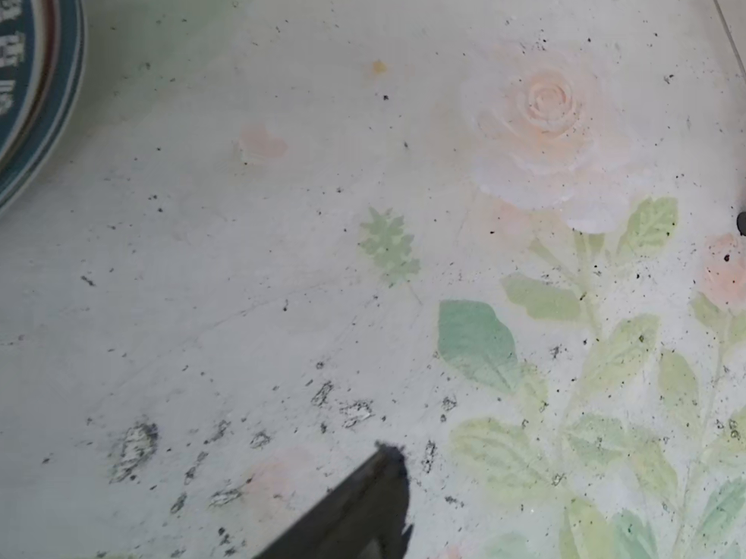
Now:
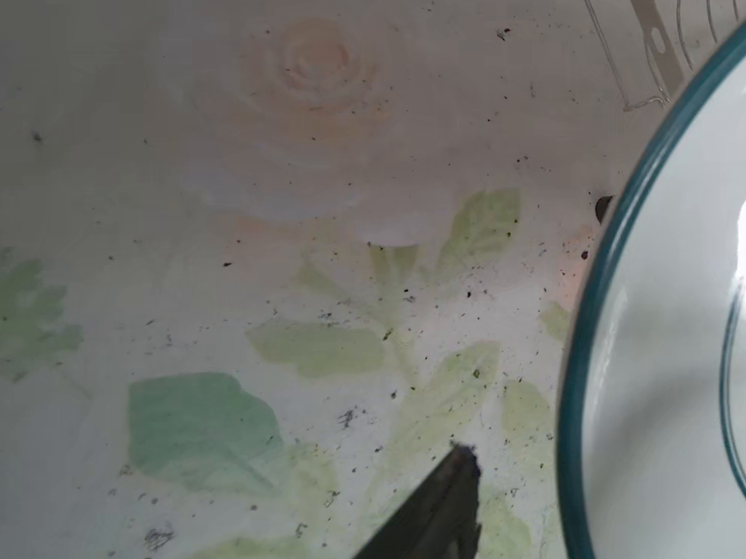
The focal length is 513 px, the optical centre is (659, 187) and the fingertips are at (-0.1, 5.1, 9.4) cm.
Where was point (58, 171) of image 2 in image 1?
[413, 165]
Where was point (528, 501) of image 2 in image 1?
[676, 451]
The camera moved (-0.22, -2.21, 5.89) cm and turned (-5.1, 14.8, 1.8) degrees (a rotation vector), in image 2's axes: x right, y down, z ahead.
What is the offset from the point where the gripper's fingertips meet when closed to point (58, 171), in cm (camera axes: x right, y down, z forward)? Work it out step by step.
Match in image 1: (413, 165)
Lens distortion: small
Corrected for the turn = (413, 165) rotated by (5.1, -14.8, -1.8) degrees = (217, 122)
Disparity in x = 217 - 58 = 159 px
Pixels from centre = 217 - 659 = -442 px
Depth = (focal length * move right - pixels from centre * move ahead) / disparity = (513 * (-0.22) - (-442) * 5.89) / 159 = (-112.86 - (-2603.38)) / 159 = 2490.52 / 159 = 15.7 cm
Right of the camera = (x - centre x) * depth / focal length = (58 - 659) * 15.7 / 513 = -18.4 cm
Down from the camera = (y - centre y) * depth / focal length = (171 - 187) * 15.7 / 513 = -0.5 cm
Offset = (right, down, depth) - fingertips = (-18.4, -0.5, 15.7) - (-0.1, 5.1, 9.4) = (-18.3, -5.6, 6.3) cm
Between the fingers? no
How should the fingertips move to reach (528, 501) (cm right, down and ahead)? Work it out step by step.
Match in image 1: (676, 451)
Lens distortion: small
Corrected for the turn = (676, 451) rotated by (5.1, -14.8, -1.8) degrees = (551, 402)
Disparity in y = 402 - 501 = -99 px
Pixels from centre = 402 - 187 = 215 px
Depth = (focal length * move down - pixels from centre * move ahead) / disparity = (513 * (-2.21) - 215 * 5.89) / (-99) = (-1133.73 - 1266.35) / (-99) = -2400.08 / (-99) = 24.2 cm
Right of the camera ~ -6.2 cm
Down from the camera ~ 13.9 cm
Offset = (right, down, depth) - fingertips = (-6.2, 13.9, 24.2) - (-0.1, 5.1, 9.4) = (-6.1, 8.8, 14.8) cm
Between the fingers? no
